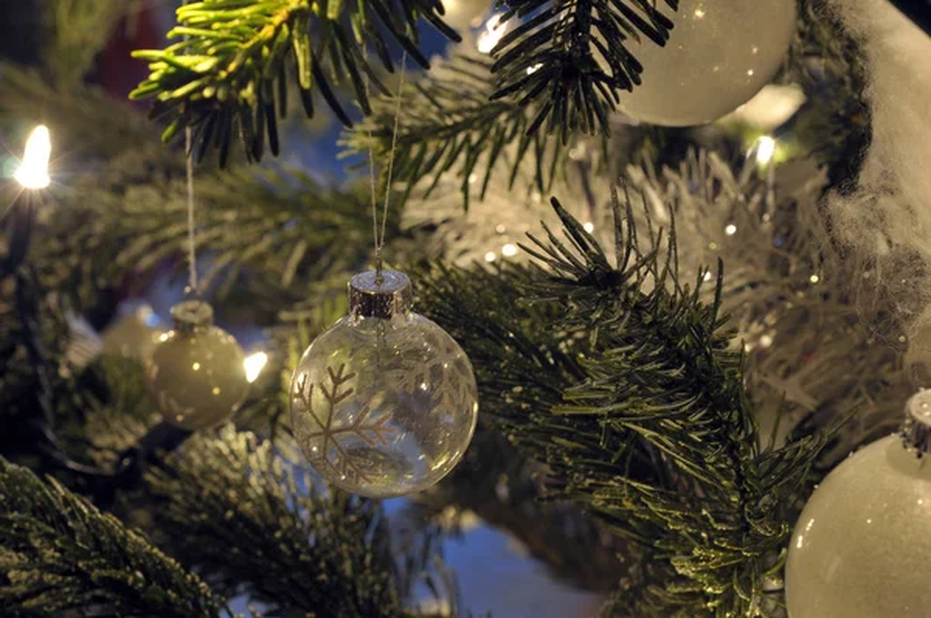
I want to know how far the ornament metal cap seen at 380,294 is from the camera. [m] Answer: about 0.406 m
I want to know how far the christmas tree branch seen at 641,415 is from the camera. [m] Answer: about 0.385 m
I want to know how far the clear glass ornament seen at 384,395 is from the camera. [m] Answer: about 0.401 m
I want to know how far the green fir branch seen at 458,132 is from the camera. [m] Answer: about 0.496 m
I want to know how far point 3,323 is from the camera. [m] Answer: about 0.632 m
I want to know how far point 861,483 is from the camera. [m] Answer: about 0.364 m
